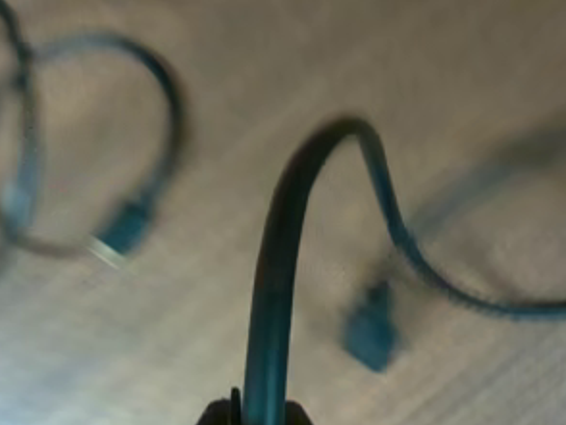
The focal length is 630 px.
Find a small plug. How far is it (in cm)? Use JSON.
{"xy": [368, 337], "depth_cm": 24.4}
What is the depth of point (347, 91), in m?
0.268
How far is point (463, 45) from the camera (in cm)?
26.3
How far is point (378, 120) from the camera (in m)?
0.263
